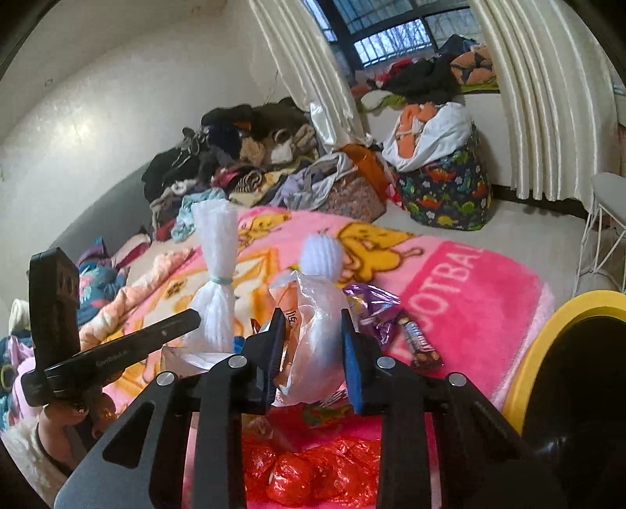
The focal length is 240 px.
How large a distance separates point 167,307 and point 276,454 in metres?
0.510

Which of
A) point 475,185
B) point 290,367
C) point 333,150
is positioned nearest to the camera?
point 290,367

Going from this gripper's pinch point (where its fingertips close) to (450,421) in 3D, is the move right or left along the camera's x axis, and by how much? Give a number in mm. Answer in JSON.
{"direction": "right", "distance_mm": 39}

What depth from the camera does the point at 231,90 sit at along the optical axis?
2023 mm

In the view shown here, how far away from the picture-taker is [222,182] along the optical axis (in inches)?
60.95

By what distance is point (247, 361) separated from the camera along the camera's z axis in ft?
0.251

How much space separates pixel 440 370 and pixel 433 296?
9.9 centimetres

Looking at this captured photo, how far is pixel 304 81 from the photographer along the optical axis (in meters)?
1.496

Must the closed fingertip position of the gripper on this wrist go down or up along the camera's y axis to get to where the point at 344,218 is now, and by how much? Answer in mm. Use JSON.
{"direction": "up", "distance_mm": 119}

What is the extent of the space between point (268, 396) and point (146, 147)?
8.297 feet

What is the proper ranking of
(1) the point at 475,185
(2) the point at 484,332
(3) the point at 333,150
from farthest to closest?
(3) the point at 333,150, (1) the point at 475,185, (2) the point at 484,332

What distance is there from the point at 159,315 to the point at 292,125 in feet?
5.306

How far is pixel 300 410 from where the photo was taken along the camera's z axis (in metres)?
0.179

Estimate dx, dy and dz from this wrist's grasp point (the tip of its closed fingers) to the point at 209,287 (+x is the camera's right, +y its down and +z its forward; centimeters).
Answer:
(-9.2, -0.9, 6.9)

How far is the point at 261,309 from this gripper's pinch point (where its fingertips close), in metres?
0.237

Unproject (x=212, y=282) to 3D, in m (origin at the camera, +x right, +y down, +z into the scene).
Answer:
(-0.087, 0.022, 0.199)

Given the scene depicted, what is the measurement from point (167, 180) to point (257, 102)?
1444 millimetres

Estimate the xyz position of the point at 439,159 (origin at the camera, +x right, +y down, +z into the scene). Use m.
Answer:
(0.553, -0.421, 0.872)

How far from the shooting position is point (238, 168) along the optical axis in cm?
156.1

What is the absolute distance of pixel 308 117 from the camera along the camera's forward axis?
1687 millimetres

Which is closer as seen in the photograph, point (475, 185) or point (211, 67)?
point (475, 185)

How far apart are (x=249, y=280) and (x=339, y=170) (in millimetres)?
1096

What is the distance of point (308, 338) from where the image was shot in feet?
0.306

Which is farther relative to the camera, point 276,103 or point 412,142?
point 276,103

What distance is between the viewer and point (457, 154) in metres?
0.819

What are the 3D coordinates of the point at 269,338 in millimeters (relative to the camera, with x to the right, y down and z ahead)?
(-17, 33, 91)

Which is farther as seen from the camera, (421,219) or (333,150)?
(333,150)
